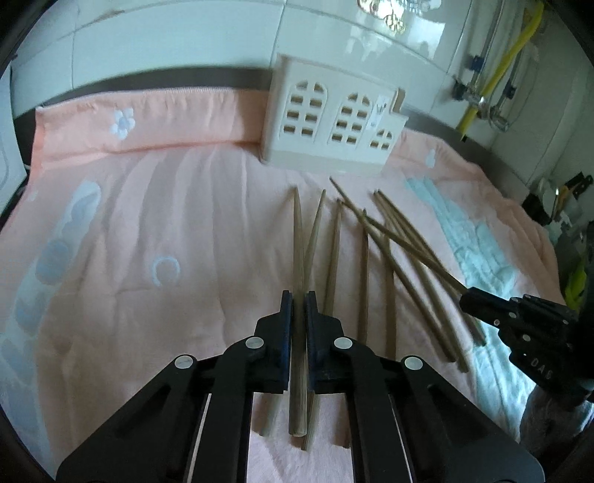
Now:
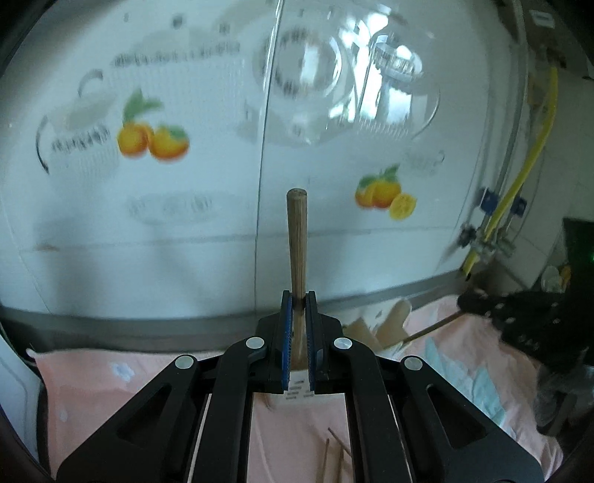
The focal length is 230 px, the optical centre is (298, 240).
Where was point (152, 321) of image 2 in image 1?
[176, 67]
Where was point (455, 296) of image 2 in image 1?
[452, 149]
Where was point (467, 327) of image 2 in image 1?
[465, 185]
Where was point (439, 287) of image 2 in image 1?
[435, 125]
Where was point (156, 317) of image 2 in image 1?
[181, 64]
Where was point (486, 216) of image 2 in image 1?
[475, 74]
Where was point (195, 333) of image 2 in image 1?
[213, 72]
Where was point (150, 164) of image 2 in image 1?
out of view
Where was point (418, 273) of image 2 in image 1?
[415, 99]
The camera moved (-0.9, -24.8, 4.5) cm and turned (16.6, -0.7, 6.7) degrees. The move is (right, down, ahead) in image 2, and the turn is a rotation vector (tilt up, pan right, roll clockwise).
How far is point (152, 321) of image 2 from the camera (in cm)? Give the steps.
Match in image 1: (176, 67)
Lens distortion: too large to triangulate
Depth: about 23.0 cm
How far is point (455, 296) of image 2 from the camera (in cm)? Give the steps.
Match in image 1: (452, 149)
Lens distortion: too large to triangulate
Depth: about 41.0 cm
